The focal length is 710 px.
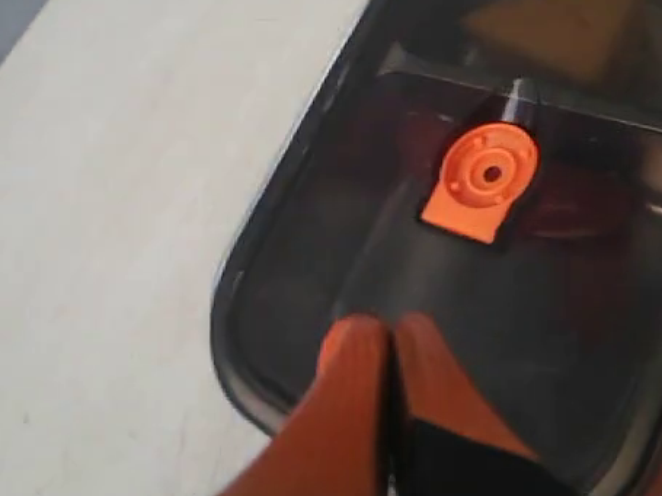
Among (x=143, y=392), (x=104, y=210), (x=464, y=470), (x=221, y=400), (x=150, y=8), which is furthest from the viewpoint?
(x=150, y=8)

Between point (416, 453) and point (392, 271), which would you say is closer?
point (416, 453)

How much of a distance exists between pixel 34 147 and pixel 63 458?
205 millimetres

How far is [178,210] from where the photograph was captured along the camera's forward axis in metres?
0.379

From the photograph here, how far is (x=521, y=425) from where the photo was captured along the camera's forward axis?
0.243 m

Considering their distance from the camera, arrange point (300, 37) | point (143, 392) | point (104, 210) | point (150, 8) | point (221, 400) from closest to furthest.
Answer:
point (221, 400), point (143, 392), point (300, 37), point (104, 210), point (150, 8)

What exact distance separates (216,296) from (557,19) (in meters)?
0.163

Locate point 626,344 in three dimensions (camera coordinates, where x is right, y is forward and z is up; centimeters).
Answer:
(9.7, 23.4, -3.1)

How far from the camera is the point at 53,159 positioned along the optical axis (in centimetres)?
45.2

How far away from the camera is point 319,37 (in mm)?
372

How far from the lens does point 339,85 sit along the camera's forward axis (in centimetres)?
27.2

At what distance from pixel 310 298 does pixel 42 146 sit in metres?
0.259

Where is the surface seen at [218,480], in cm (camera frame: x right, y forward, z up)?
(-4.5, 30.9, -9.4)

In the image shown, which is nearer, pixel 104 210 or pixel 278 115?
pixel 278 115

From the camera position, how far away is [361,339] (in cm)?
10.7

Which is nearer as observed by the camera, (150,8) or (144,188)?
(144,188)

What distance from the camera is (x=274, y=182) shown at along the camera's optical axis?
0.265m

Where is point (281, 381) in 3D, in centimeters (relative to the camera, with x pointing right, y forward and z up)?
(-1.6, 23.9, -4.3)

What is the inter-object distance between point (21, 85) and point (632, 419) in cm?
46.4

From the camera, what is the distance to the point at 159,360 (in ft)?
1.143

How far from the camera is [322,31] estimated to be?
0.372m

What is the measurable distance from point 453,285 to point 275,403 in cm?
8.7
